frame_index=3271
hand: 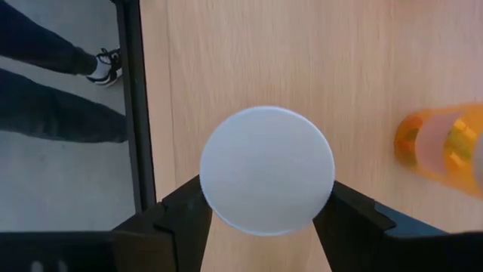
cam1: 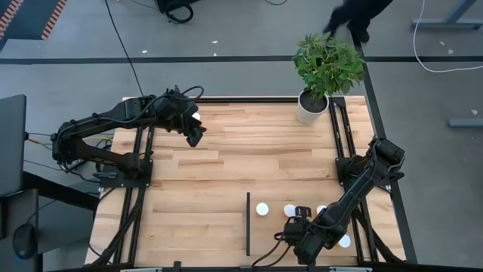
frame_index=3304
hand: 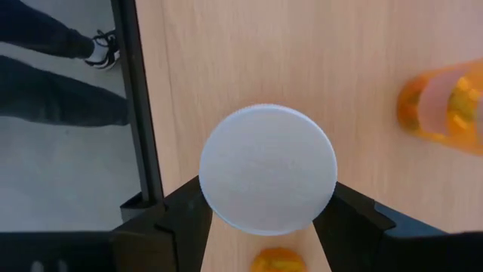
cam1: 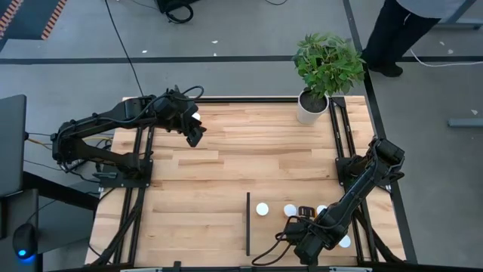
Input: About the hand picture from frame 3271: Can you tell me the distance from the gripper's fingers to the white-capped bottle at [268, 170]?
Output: 0.031 meters
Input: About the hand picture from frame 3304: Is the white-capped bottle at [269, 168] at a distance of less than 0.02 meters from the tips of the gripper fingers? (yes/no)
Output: No
